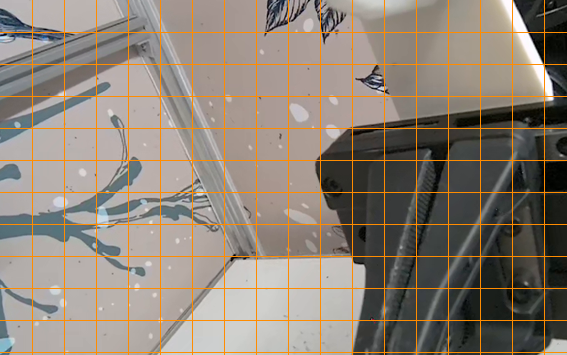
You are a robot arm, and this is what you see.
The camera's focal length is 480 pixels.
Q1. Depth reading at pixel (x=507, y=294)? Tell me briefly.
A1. Somewhere near 130 mm.

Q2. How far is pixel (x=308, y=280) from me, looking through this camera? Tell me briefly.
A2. About 805 mm.

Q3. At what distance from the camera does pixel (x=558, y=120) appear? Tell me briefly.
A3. Roughly 129 mm from the viewpoint.

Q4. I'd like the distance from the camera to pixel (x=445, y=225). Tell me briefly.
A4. Looks like 115 mm.

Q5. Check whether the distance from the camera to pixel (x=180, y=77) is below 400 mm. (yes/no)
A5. no

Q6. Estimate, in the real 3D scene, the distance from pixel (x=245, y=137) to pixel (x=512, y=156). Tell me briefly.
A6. roughly 780 mm

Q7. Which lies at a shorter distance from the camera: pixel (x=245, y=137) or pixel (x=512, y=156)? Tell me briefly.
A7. Pixel (x=512, y=156) is in front.

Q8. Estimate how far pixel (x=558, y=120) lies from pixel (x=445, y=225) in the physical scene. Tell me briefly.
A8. It's about 50 mm.

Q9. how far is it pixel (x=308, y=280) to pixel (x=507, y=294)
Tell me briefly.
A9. About 687 mm, straight-line.

